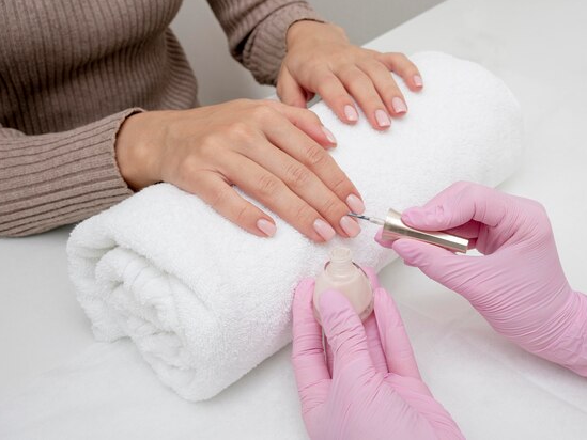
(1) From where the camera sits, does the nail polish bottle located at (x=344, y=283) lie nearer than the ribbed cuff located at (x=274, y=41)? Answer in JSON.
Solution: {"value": true}
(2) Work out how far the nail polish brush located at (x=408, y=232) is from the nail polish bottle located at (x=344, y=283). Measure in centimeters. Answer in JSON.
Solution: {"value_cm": 5.5}
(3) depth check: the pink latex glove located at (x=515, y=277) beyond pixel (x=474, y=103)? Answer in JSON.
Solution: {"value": false}
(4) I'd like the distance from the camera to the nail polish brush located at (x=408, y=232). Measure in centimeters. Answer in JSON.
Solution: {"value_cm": 56.9}
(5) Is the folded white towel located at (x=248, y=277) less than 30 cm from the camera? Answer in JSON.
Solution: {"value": false}
